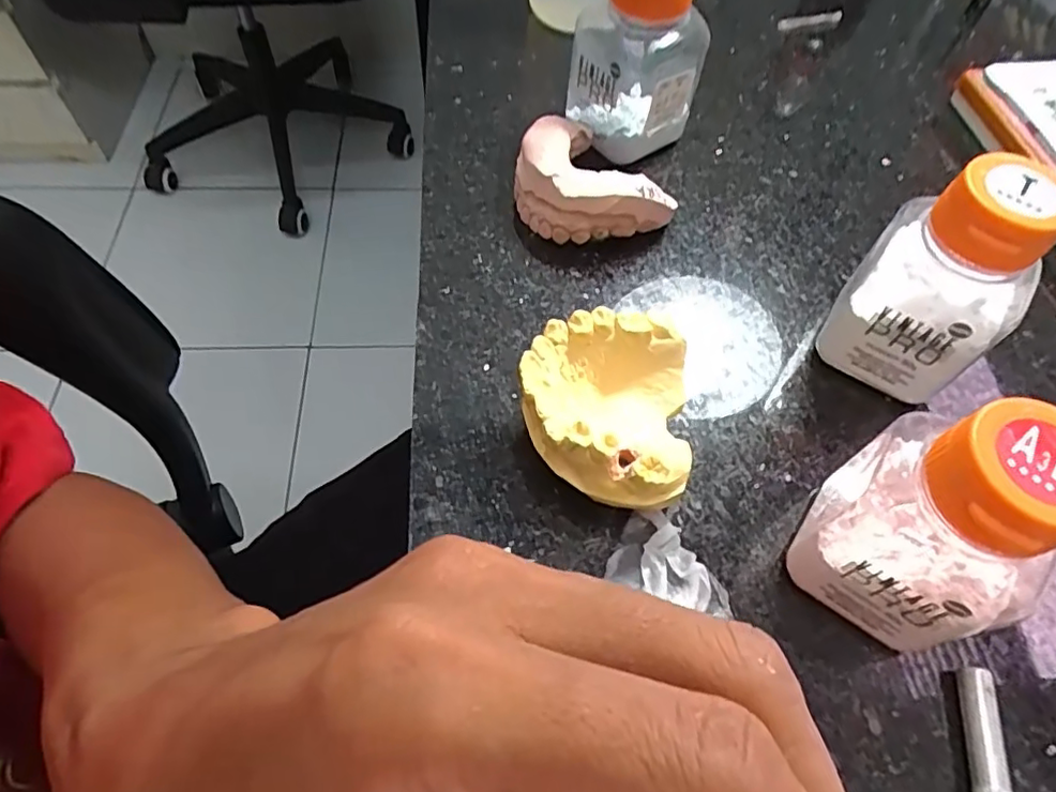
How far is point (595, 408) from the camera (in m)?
0.174
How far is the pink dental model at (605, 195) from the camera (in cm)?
24.3
